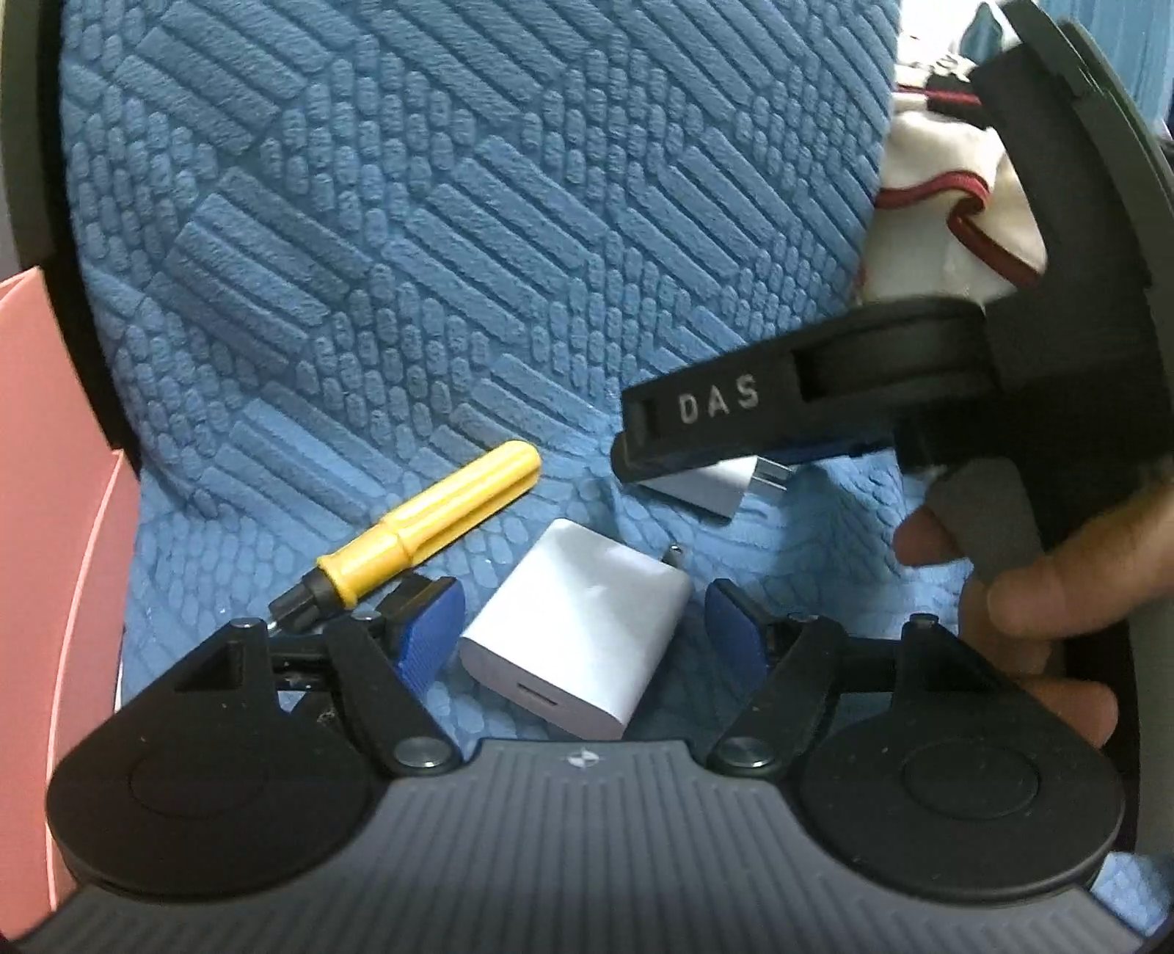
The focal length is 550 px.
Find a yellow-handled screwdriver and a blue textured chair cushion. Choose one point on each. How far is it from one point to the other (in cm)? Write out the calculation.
Yellow-handled screwdriver: at (434, 525), depth ≈ 19.3 cm
Blue textured chair cushion: at (478, 257), depth ≈ 19.4 cm
Offset across the image ≈ 10.1 cm
Depth offset = 19.4 − 19.3 = 0.1 cm
Straight-line distance = √(offset across the image² + depth offset²) = √(10.1² + 0.1²) = 10.1 cm
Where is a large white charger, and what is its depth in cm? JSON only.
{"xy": [566, 661], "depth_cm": 14.3}
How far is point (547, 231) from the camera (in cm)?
19.9
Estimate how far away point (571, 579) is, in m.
0.163
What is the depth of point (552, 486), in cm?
22.8
